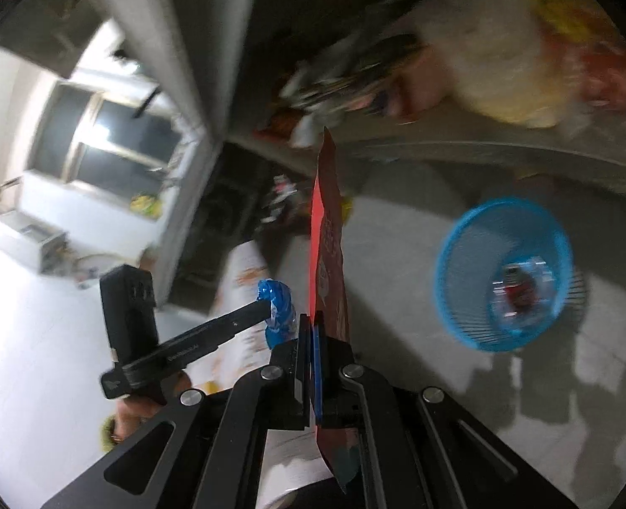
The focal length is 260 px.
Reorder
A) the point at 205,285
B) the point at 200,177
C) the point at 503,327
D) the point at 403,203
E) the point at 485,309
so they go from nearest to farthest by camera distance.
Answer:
the point at 503,327 → the point at 485,309 → the point at 403,203 → the point at 200,177 → the point at 205,285

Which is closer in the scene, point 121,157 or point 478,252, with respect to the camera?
point 478,252

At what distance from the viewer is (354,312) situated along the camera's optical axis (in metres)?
0.94

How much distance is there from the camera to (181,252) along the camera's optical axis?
1287 millimetres

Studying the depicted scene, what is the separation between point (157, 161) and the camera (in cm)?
156.1

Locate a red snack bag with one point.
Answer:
(328, 242)

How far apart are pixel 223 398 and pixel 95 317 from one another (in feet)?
4.27

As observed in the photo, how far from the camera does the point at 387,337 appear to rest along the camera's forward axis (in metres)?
0.75

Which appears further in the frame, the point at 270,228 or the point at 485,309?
the point at 270,228

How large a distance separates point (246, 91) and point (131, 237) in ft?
4.41

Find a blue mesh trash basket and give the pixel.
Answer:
[458, 275]

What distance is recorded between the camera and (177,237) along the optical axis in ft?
3.87

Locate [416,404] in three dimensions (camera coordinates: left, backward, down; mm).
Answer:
(-33, -66, 47)

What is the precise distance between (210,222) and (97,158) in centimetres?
116.6

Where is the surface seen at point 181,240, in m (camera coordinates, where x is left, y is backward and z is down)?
(0.672, -1.197, -0.073)

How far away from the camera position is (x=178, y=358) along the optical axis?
16.4cm

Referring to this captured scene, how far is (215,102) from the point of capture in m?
0.44

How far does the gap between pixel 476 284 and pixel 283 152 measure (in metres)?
0.86

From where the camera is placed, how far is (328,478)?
0.19m
